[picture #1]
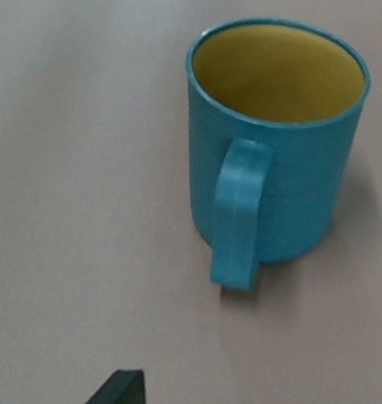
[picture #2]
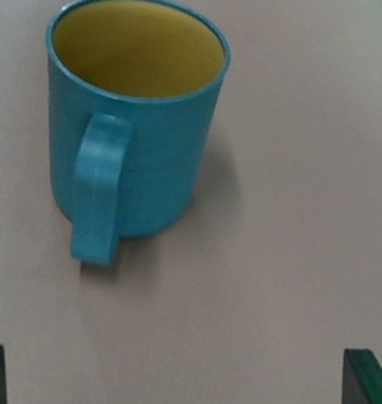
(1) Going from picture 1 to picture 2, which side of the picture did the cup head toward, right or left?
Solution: left
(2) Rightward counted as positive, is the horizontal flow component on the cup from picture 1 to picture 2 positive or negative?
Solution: negative
